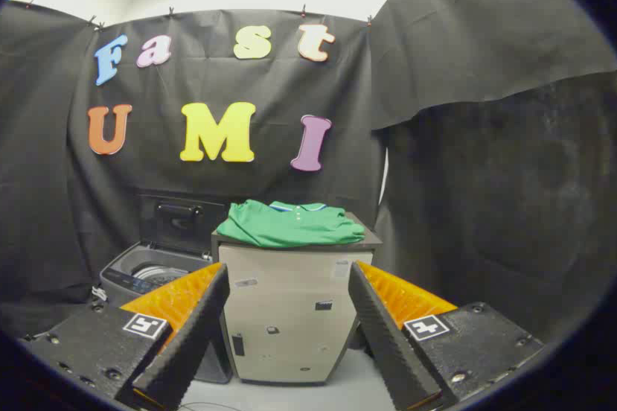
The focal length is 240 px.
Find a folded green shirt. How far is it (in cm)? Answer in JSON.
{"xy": [289, 224], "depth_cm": 57.6}
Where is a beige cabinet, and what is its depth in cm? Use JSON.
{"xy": [288, 319], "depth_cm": 51.1}
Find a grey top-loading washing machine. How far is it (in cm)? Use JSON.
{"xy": [151, 272], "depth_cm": 66.6}
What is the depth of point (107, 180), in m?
1.029
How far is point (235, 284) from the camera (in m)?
0.498
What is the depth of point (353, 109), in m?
1.074
